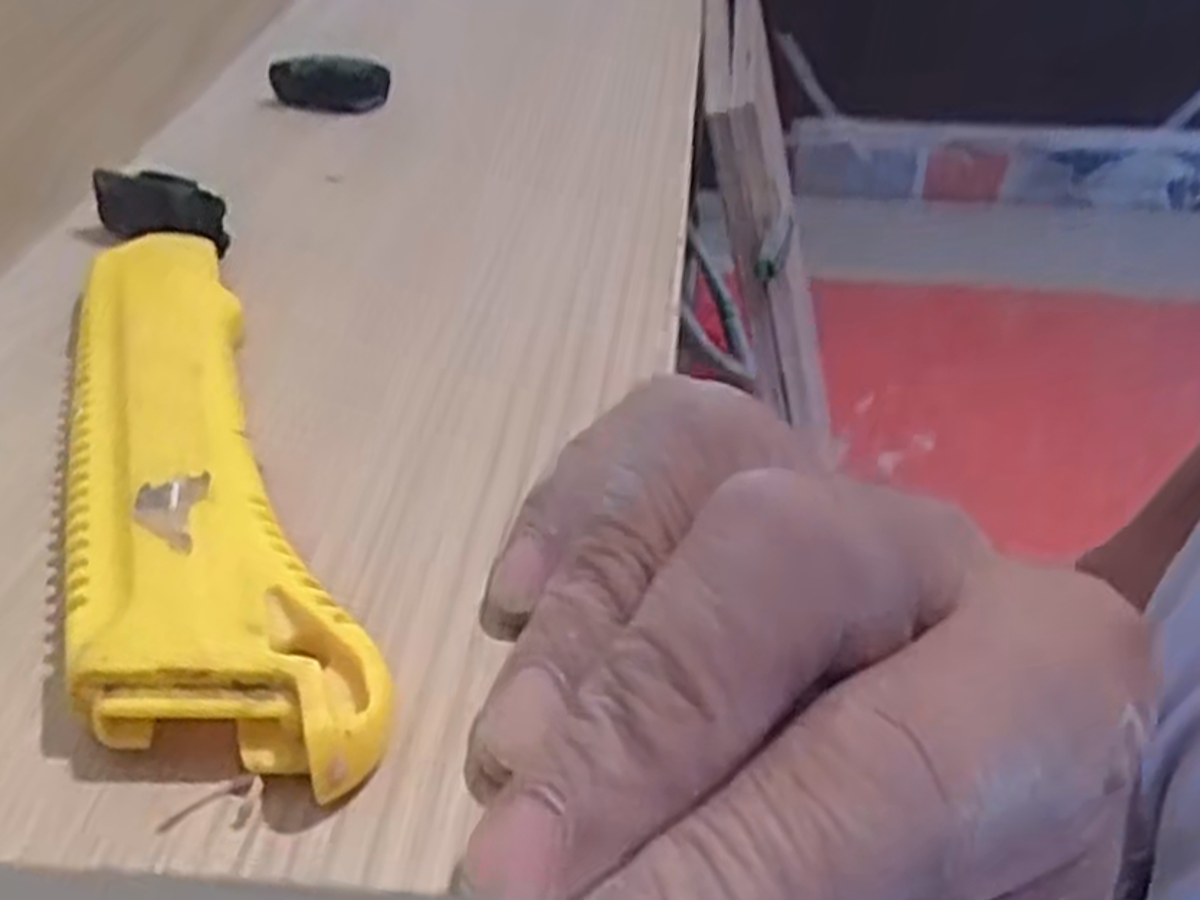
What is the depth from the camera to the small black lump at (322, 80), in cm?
31.1
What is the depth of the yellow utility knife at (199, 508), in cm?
18.7
